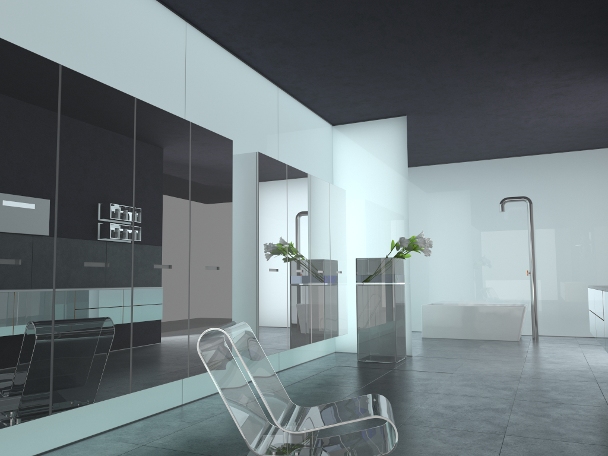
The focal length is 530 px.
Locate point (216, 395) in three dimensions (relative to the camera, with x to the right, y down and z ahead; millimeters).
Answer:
(-903, 1605, 5426)

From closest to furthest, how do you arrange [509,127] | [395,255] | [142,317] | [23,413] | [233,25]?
[23,413] < [142,317] < [233,25] < [395,255] < [509,127]

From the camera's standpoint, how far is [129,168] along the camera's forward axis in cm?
392

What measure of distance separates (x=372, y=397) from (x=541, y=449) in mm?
1198

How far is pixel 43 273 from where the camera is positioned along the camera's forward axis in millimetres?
3216

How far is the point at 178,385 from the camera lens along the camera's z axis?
4953 millimetres

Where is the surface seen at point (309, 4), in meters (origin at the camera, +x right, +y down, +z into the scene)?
(0.05, -2.23, 5.00)

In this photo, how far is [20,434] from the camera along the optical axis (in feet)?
11.4

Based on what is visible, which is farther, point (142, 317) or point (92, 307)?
point (142, 317)

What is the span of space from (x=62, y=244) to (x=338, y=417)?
208 cm

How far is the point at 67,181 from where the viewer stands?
11.2 ft

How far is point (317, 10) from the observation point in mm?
5117

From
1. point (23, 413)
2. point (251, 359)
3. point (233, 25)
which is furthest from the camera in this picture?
point (233, 25)

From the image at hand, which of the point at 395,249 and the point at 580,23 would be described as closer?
the point at 580,23

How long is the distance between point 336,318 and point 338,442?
398 cm

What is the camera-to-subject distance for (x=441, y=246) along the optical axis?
464 inches

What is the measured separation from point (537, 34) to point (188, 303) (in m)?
4.60

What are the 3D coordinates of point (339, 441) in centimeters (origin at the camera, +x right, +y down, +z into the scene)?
(25, 141, 368)

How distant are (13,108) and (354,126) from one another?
6294mm

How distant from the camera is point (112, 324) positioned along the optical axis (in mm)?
3705

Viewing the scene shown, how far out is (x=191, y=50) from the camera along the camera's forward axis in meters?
5.35

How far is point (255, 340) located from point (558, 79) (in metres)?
5.59

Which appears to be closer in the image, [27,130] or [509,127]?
[27,130]
